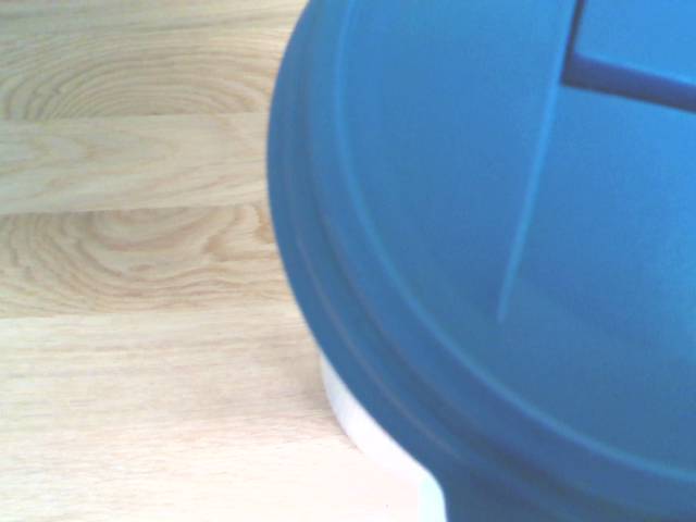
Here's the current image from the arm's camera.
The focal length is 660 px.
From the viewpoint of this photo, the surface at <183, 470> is 29.2 centimeters away.
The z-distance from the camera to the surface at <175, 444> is 29.5 centimeters.
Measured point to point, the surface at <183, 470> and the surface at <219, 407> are 3.0 centimeters apart.
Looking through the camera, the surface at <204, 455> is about 29.4 centimeters away.
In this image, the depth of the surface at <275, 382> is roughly 30.5 centimeters.
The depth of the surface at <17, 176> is 32.7 centimeters.
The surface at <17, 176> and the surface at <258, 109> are 12.3 centimeters apart.
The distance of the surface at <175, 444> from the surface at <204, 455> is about 1.4 centimeters.
